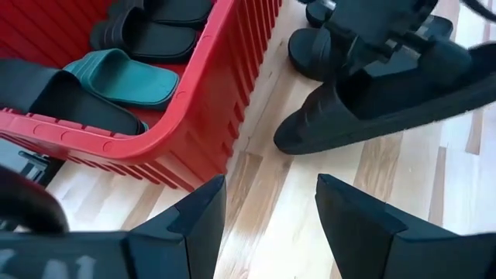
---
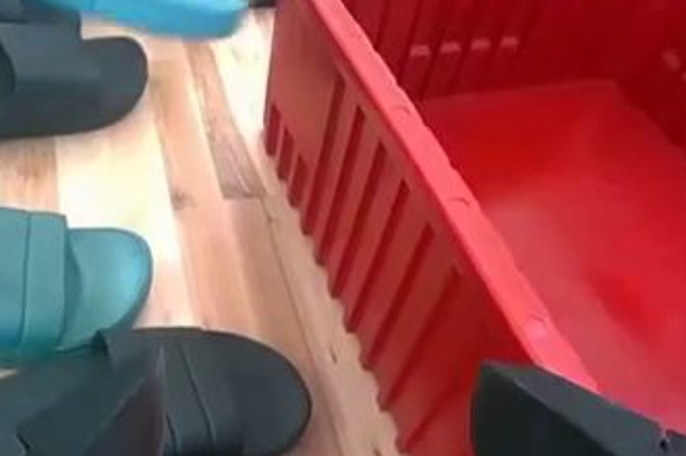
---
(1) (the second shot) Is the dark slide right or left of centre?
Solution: left
